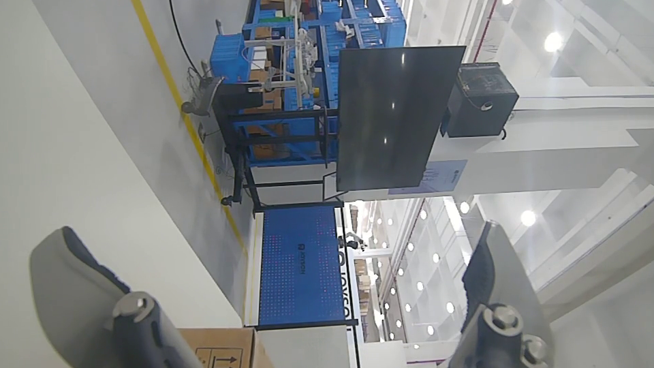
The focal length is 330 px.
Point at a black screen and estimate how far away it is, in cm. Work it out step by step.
Location: (394, 115)
Edge pixels: (338, 117), (441, 120)
Size in the image = √((441 - 338)² + (120 - 117)²) = 103 px
Actual size ≈ 78.4 cm
Distance from the camera = focal length × actual size / size in the image = 330 × 78.4 / 103 = 251.2 cm
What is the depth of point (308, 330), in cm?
322.4
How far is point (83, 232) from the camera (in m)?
0.316
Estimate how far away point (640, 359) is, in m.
3.977
